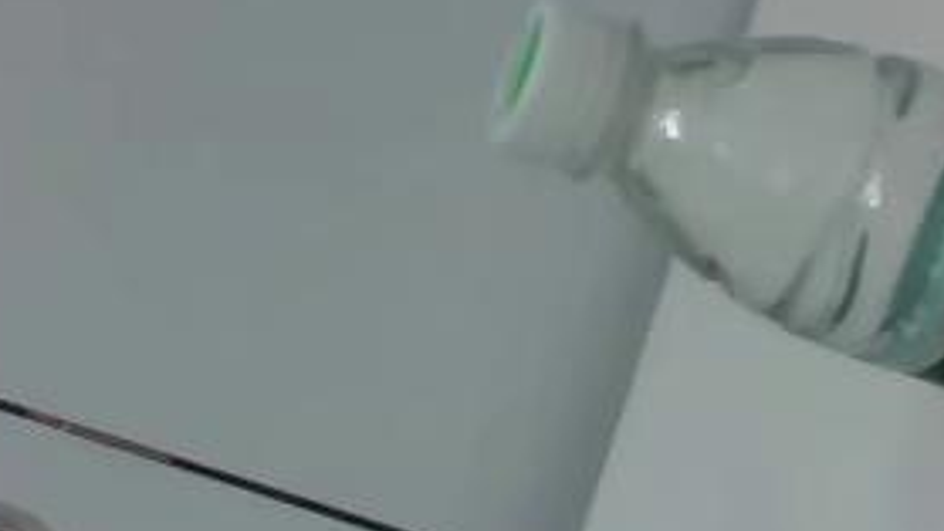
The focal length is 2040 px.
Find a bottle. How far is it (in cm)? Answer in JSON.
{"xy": [928, 228], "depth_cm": 38.7}
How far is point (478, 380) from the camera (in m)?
0.848
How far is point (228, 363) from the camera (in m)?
0.825
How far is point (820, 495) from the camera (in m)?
0.630
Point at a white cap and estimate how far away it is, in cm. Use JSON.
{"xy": [576, 65], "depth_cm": 38.1}
